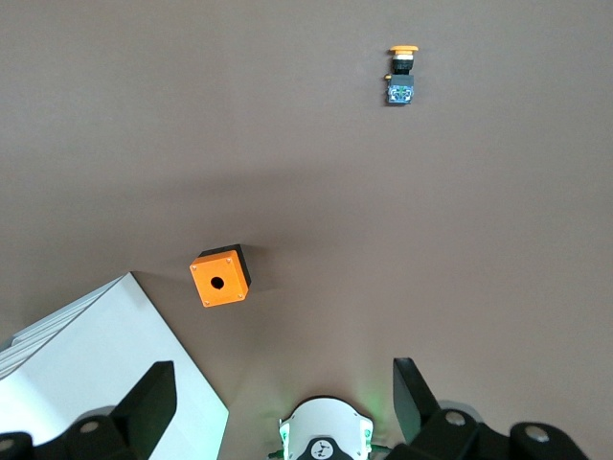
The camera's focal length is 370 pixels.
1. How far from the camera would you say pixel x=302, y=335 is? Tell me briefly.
I'd say 693 mm.
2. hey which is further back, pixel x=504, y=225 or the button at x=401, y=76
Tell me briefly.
Pixel x=504, y=225 is the more distant one.
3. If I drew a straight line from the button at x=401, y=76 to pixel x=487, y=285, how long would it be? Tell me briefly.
Best guess: 381 mm.
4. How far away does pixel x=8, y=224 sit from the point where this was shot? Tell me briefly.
About 648 mm from the camera.
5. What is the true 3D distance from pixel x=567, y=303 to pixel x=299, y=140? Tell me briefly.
Close to 547 mm.
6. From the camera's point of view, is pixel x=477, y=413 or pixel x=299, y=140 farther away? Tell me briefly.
Looks like pixel x=477, y=413.
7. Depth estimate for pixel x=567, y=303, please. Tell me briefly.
About 648 mm.
